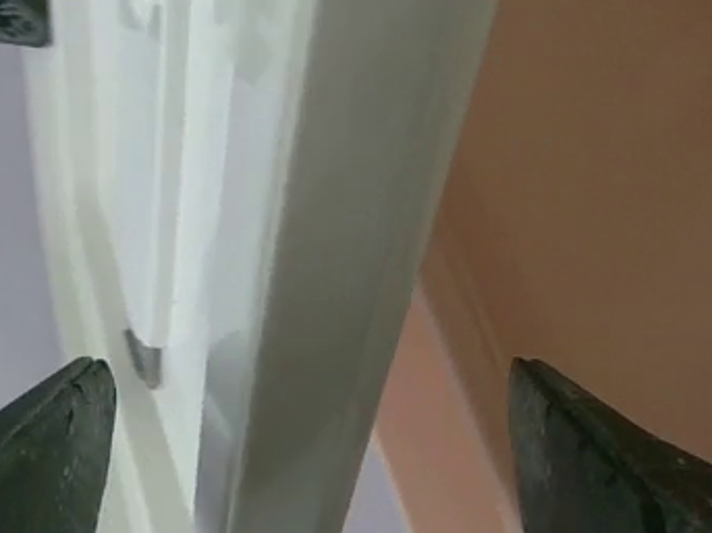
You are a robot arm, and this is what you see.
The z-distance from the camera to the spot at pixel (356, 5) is 8.2 centimeters.
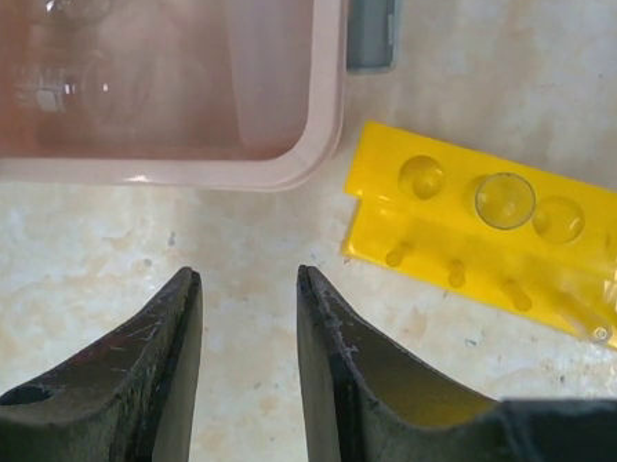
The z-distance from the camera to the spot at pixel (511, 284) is 35.6 centimeters.
